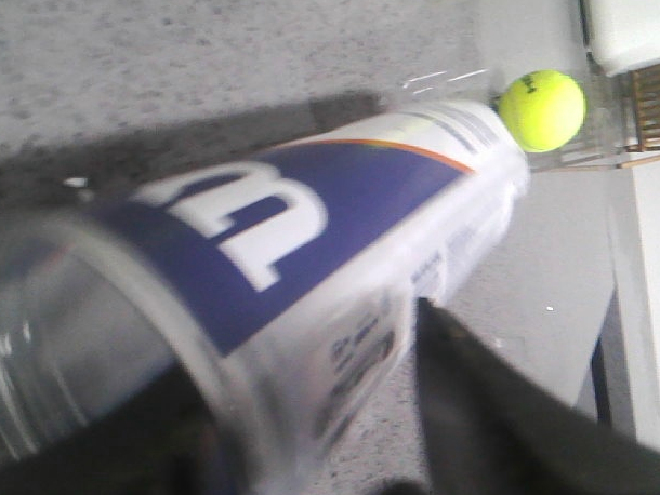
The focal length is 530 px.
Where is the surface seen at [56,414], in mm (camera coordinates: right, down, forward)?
(-54, 33, 108)

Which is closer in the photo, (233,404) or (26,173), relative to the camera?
(233,404)

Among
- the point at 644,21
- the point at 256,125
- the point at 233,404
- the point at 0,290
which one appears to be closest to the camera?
the point at 233,404

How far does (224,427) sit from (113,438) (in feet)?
0.047

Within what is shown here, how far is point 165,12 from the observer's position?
0.147m

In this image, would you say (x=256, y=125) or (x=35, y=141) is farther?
(x=256, y=125)

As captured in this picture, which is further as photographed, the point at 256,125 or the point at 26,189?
the point at 256,125

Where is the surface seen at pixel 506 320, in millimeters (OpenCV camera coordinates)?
(131, 54, 398)

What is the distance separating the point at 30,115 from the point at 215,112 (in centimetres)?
5.5

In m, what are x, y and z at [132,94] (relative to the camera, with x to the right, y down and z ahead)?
(-0.051, -0.040, 0.138)

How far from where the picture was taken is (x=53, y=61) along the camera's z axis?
0.398 feet

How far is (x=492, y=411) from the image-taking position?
7.2cm

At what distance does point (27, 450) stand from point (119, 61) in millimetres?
91

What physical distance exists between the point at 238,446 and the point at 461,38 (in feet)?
1.060

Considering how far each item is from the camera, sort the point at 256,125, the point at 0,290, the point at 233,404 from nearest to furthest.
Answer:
the point at 233,404 < the point at 0,290 < the point at 256,125

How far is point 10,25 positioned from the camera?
0.113 meters

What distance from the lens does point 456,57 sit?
1.089ft

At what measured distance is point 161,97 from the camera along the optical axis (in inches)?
5.73

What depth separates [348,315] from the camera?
0.098 metres

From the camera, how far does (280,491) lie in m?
0.089

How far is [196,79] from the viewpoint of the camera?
156mm

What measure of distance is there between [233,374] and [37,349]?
50mm

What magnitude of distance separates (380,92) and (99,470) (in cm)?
21.6
